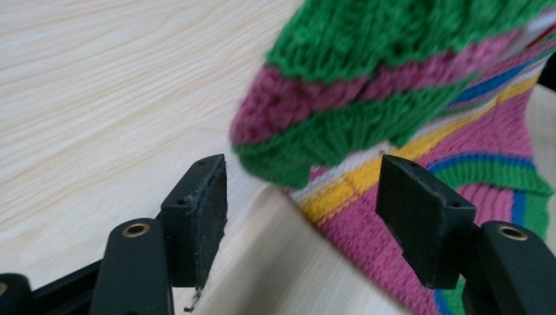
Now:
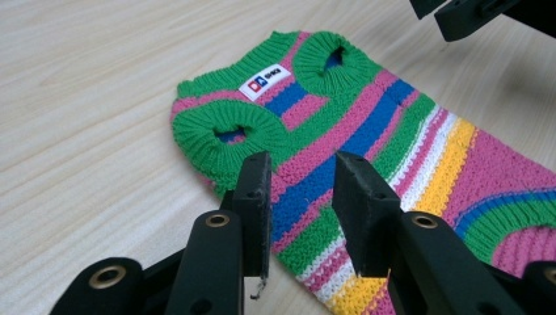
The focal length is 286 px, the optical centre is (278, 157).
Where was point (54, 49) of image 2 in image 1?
out of view
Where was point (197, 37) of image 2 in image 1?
[96, 14]
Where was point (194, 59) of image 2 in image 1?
[89, 32]
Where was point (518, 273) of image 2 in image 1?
hidden
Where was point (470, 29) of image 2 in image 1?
moved
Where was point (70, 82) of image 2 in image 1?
out of view
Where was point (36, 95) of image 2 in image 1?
out of view
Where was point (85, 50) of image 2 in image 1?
out of view
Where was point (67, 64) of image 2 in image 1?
out of view
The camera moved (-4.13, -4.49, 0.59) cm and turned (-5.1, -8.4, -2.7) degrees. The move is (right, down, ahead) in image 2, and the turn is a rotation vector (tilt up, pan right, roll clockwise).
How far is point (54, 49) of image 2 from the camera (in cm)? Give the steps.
Same point in image 1: out of view, so can't triangulate
Depth ≈ 20.1 cm
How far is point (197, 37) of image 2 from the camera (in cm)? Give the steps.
Same point in image 1: (96, 14)
Lens distortion: small
Without the rotation = (96, 14) rotated by (5.1, 8.4, 2.7) degrees = (150, -14)
Disparity in y = -14 - 37 = -51 px
Pixels from centre = -14 - 157 = -171 px
Depth = (focal length · move down - pixels from centre · move ahead) / disparity = (286 · (-4.49) - (-171) · 0.59) / (-51) = (-1284.14 - (-100.89)) / (-51) = -1183.25 / (-51) = 23.2 cm
